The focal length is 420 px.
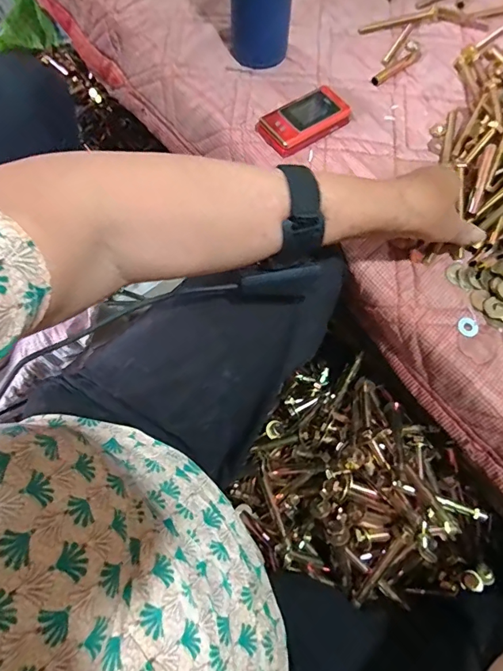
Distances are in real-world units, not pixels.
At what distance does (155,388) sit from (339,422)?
0.809 feet

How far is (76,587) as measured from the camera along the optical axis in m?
0.213

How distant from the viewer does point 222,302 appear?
0.391 m

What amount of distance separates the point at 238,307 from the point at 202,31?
0.429 m

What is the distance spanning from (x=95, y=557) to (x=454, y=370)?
340mm

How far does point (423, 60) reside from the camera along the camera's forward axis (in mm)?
564

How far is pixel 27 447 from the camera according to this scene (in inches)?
8.62

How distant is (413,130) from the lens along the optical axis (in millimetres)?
521

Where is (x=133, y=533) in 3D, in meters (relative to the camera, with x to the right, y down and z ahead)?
(-0.076, 0.128, 0.272)

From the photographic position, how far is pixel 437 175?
0.378 metres

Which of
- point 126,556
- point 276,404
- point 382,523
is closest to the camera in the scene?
point 126,556

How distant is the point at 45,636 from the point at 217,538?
16.5 centimetres

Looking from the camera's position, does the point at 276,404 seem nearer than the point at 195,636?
No

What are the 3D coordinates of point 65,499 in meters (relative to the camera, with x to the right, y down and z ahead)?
(-0.101, 0.089, 0.228)

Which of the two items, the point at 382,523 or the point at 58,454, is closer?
the point at 58,454

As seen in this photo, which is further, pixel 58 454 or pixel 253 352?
pixel 253 352

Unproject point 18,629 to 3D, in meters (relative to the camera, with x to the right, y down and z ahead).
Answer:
(-0.101, 0.128, 0.183)

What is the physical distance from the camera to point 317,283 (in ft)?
1.296

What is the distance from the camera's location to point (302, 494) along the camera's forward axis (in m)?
0.519

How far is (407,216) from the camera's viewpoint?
33.8 centimetres

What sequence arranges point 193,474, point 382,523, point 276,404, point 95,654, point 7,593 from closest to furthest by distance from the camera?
point 7,593, point 95,654, point 193,474, point 382,523, point 276,404

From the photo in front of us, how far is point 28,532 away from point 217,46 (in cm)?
60.5

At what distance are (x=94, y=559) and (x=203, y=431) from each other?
0.209 m
